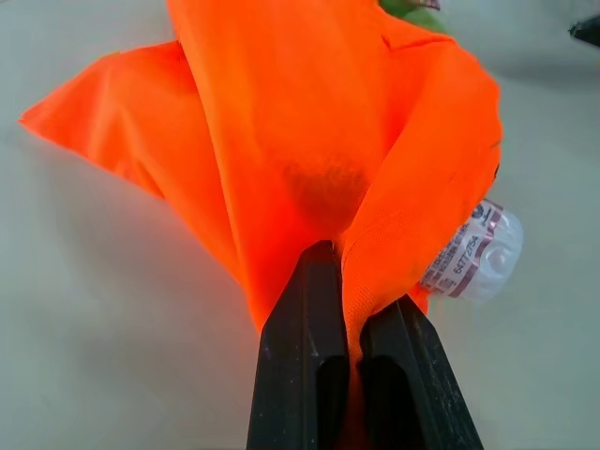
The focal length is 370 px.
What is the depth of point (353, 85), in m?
0.11
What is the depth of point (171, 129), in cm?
12.1
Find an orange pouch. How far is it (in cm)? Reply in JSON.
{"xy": [309, 123], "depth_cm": 10.9}
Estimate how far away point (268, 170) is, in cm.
10.3
